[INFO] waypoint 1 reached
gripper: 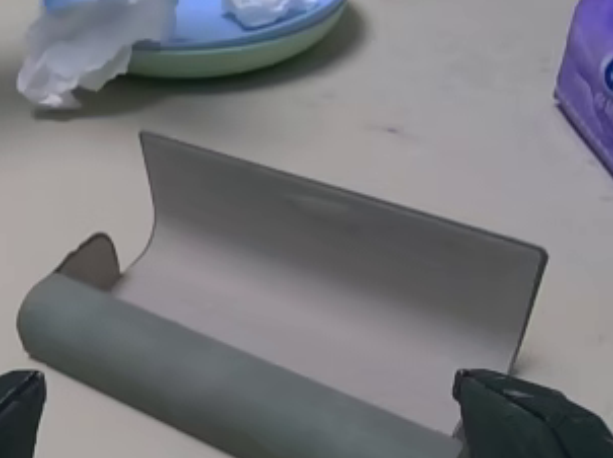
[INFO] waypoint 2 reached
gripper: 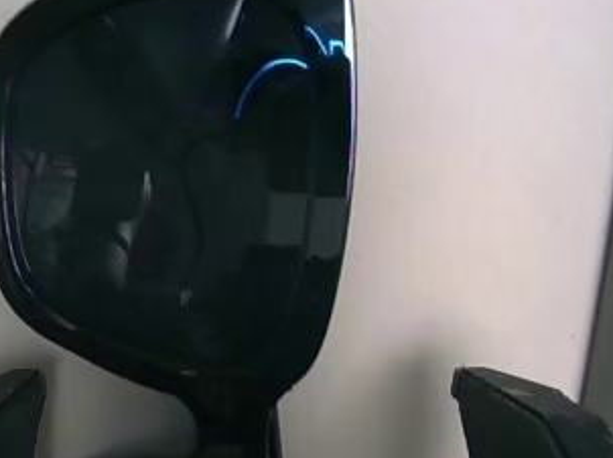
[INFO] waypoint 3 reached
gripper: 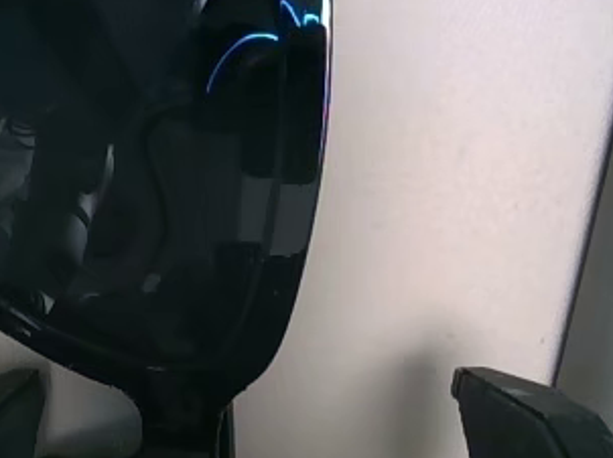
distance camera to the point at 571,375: 15.0 centimeters
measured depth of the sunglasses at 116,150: 10.3 centimeters
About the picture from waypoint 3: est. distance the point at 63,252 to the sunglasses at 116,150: 1.6 centimeters
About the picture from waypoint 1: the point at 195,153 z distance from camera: 29.6 centimeters
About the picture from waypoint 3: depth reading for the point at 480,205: 14.1 centimeters
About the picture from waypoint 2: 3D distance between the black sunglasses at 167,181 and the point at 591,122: 8.1 centimeters
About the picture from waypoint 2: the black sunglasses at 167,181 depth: 10.8 centimeters
